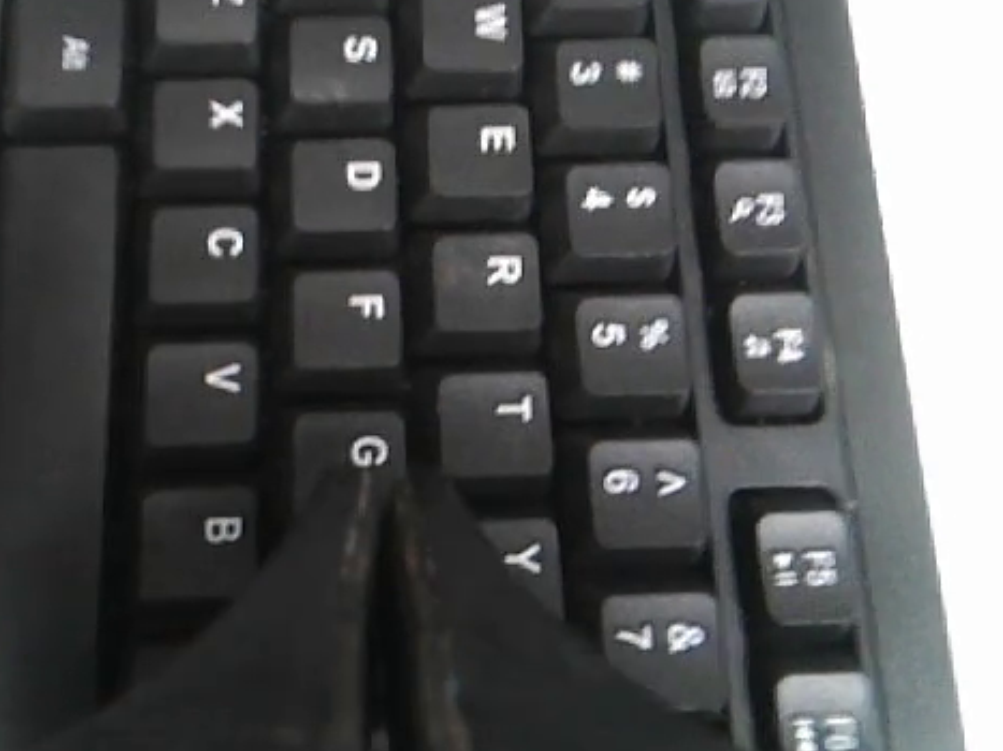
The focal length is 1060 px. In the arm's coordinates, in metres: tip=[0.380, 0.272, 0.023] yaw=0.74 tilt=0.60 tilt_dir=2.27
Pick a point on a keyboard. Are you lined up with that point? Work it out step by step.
Keyboard: pixel (308, 151)
Going straight down, the gripper lands at: (376, 596)
Error right in the picture ≈ -0.010 m
Error up in the picture ≈ 0.060 m
Picture right, in the arm's axes = (cos(yaw), sin(yaw)) = (cos(0.74), sin(0.74)) = (0.738, 0.674)
Picture up, in the arm's axes = (-sin(yaw), cos(yaw)) = (-0.674, 0.738)
Move = error right × picture right + error up × picture up = -0.010 × (0.738, 0.674) + 0.060 × (-0.674, 0.738) = (-0.048, 0.038) m
Target = tip + move = (0.380, 0.272) + (-0.048, 0.038) = (0.332, 0.310) m
Distance to move = √((-0.048)² + 0.038²) = 0.061 m
Lined up (within 0.02 m)? 0.061 ≥ 0.02, so no
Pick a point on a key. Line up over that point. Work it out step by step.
Key: pixel (63, 78)
Going straight down, the gripper lands at: (376, 596)
Error right in the picture ≈ -0.045 m
Error up in the picture ≈ 0.069 m
Picture right, in the arm's axes = (cos(yaw), sin(yaw)) = (cos(0.74), sin(0.74)) = (0.738, 0.674)
Picture up, in the arm's axes = (-sin(yaw), cos(yaw)) = (-0.674, 0.738)
Move = error right × picture right + error up × picture up = -0.045 × (0.738, 0.674) + 0.069 × (-0.674, 0.738) = (-0.080, 0.021) m
Target = tip + move = (0.380, 0.272) + (-0.080, 0.021) = (0.300, 0.293) m
Distance to move = √((-0.080)² + 0.021²) = 0.083 m
Lined up before moving (within 0.02 m)? 0.083 ≥ 0.02, so no
